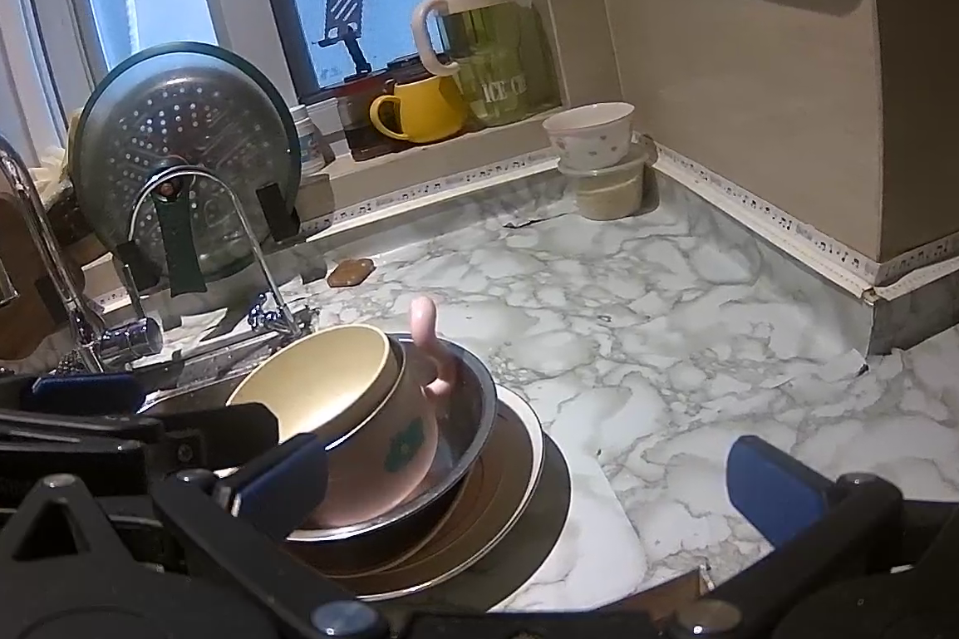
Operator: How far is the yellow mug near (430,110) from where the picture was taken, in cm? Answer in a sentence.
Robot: The camera is separated from the yellow mug near (430,110) by 75.3 cm.
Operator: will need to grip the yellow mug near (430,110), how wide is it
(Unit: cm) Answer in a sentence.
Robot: The width of the yellow mug near (430,110) is 7.9 cm.
